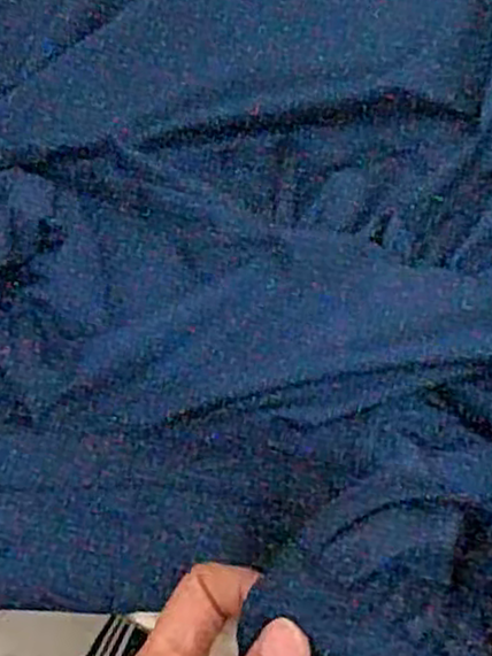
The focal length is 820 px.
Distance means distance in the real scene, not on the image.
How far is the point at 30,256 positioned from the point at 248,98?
15.0 centimetres

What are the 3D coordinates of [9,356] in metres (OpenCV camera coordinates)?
(-0.114, 0.013, 0.398)

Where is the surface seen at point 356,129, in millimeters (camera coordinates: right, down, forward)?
(60, -108, 441)

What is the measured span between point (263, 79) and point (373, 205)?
0.10 metres

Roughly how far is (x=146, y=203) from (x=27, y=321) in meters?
0.09

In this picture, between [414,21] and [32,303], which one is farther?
[414,21]

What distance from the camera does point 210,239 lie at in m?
0.42

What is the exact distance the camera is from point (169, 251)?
0.41 metres

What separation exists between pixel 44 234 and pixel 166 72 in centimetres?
11.8

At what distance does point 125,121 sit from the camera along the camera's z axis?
1.439 ft

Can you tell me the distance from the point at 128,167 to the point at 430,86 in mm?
168

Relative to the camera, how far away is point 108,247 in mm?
414

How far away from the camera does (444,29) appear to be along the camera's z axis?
17.37 inches

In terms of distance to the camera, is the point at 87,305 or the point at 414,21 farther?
the point at 414,21

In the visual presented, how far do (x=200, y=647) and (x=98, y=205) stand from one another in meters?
0.23

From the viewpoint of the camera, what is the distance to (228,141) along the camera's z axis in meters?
0.44

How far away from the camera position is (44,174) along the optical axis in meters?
0.42

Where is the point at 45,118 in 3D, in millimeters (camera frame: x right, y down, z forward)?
(-107, -112, 431)

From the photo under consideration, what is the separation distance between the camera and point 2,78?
43.6 cm

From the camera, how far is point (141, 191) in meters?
0.43
